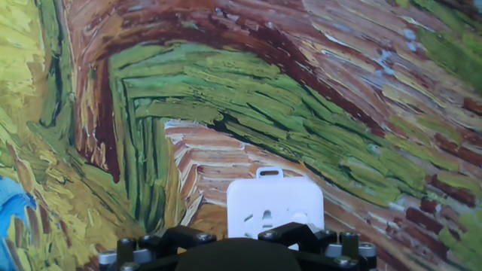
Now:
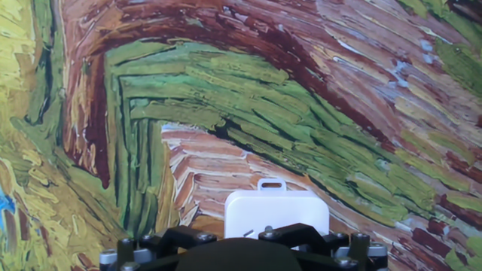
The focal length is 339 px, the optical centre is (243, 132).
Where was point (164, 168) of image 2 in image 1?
[169, 161]
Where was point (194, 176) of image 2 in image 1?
[197, 168]
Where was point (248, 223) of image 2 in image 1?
[247, 209]
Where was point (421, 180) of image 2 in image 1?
[411, 161]
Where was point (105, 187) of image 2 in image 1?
[115, 181]
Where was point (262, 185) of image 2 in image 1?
[260, 173]
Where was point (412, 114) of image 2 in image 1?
[399, 99]
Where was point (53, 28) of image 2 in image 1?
[60, 37]
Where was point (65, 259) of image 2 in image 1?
[83, 249]
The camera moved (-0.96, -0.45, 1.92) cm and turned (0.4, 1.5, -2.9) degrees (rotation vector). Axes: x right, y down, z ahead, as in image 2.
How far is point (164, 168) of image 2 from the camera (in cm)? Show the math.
Same point in image 1: (169, 161)
Lens distortion: small
Without the rotation = (169, 161) rotated by (-0.4, -1.5, 2.9) degrees = (158, 160)
Disparity in y = 160 - 168 = -8 px, too small to triangulate
Depth ~ 26.4 cm
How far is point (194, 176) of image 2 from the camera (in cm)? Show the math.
Same point in image 1: (197, 168)
Lens distortion: small
Without the rotation = (197, 168) rotated by (-0.4, -1.5, 2.9) degrees = (186, 168)
Disparity in x = 186 - 194 = -8 px, too small to triangulate
Depth ~ 26.6 cm
